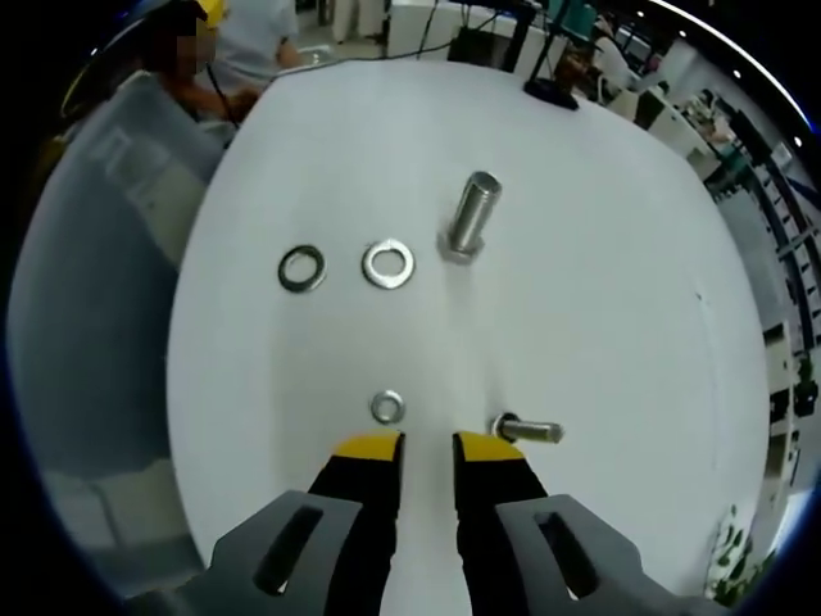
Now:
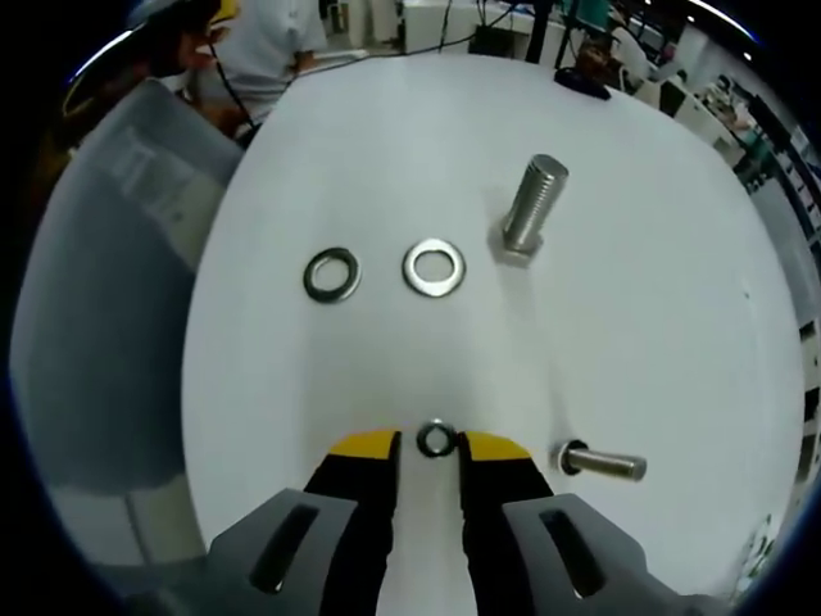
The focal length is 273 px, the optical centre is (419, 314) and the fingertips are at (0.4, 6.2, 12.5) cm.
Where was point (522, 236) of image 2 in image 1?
[465, 240]
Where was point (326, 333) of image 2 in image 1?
[296, 320]
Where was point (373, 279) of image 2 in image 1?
[337, 272]
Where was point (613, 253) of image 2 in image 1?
[554, 254]
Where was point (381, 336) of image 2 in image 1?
[343, 322]
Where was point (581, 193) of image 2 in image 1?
[530, 199]
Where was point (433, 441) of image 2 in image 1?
[383, 410]
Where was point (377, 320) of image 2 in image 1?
[340, 308]
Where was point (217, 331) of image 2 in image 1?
[200, 319]
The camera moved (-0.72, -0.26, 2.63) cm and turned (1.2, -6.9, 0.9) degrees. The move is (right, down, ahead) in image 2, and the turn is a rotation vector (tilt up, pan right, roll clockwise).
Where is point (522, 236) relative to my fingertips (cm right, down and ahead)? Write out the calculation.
Same point in image 1: (465, 240)
Lens distortion: too large to triangulate
Depth by eye ≈ 13.3 cm
Right of the camera ≈ 5.5 cm
Down from the camera ≈ -4.1 cm
From the fingertips = (right, down, depth) - fingertips = (5.5, -4.1, 13.3) - (0.4, 6.2, 12.5) = (5.1, -10.3, 0.8) cm
Is that point where the fingertips would close? no
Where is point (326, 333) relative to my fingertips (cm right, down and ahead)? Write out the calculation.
Same point in image 1: (296, 320)
Lens distortion: small
Without the rotation = (296, 320) rotated by (-1.2, 6.9, -0.9) degrees = (334, 327)
Shift in x = 334 - 326 = 8 px, too small to triangulate
Depth by eye ≈ 14.0 cm
Right of the camera ≈ -5.0 cm
Down from the camera ≈ 1.0 cm
From the fingertips = (right, down, depth) - fingertips = (-5.0, 1.0, 14.0) - (0.4, 6.2, 12.5) = (-5.4, -5.2, 1.5) cm
Is that point where the fingertips would close? no
